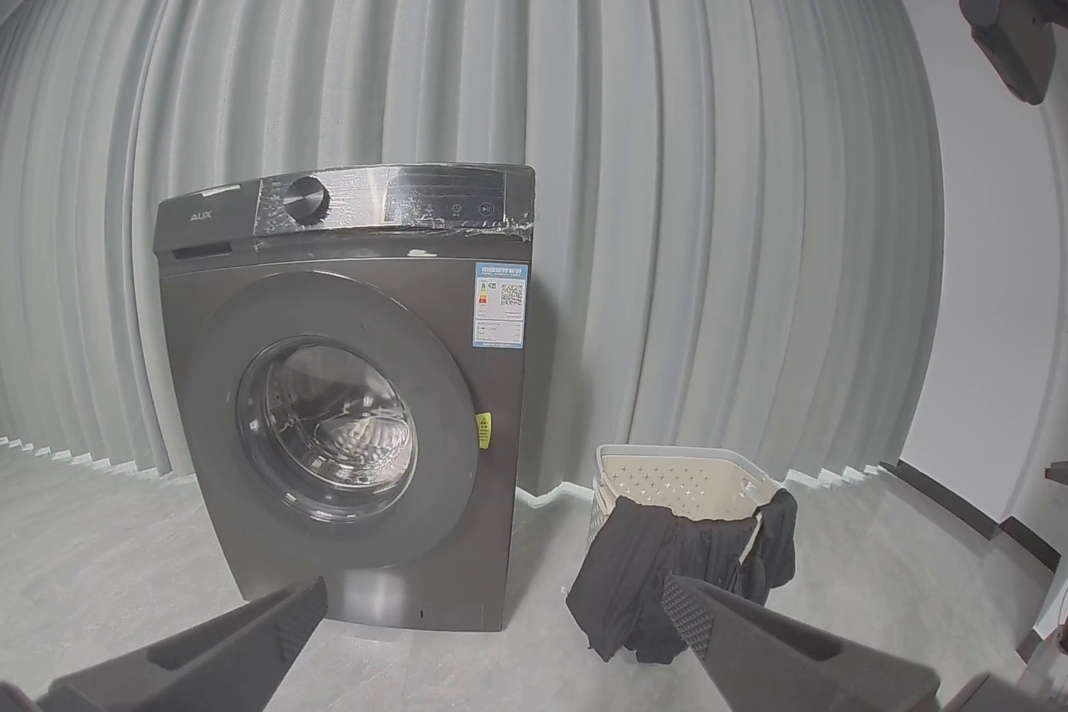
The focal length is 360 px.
After mirroring the image left-to-right, is the basket seen at [696, 482] on the left or right side?

left

If the knob were shoved to the left across the picture, would it head toward the middle or the edge?

the edge

Suppose you trimmed away the left half of the picture. Would most of the knob remain?

no

